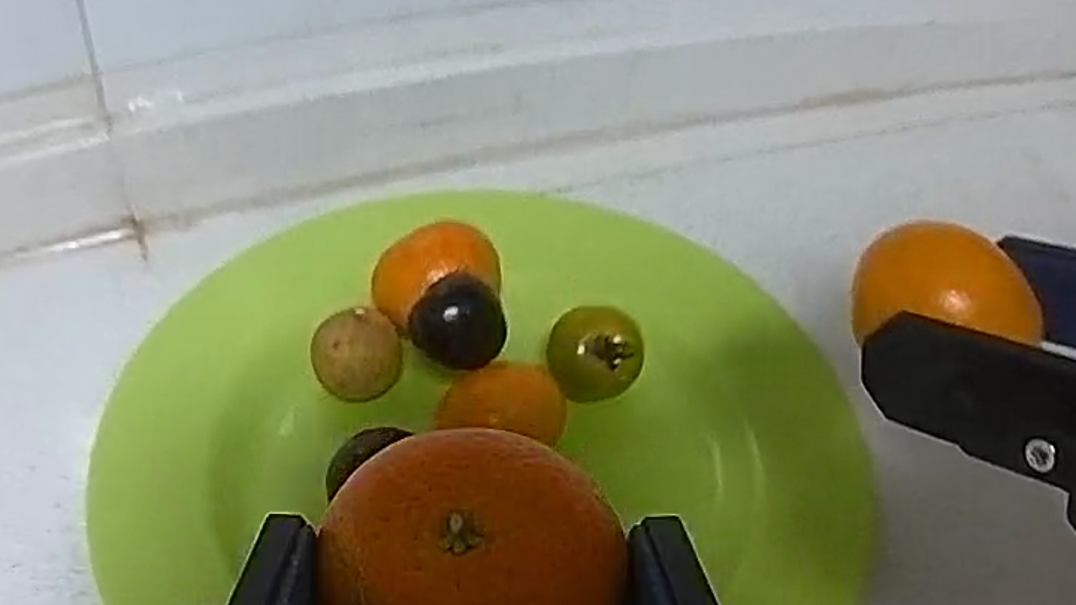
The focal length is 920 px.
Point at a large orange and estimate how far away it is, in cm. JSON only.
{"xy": [468, 556], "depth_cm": 9.6}
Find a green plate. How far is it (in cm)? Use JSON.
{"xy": [734, 435], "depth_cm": 26.1}
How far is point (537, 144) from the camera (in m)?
0.38
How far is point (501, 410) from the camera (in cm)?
24.2
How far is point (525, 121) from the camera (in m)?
0.37
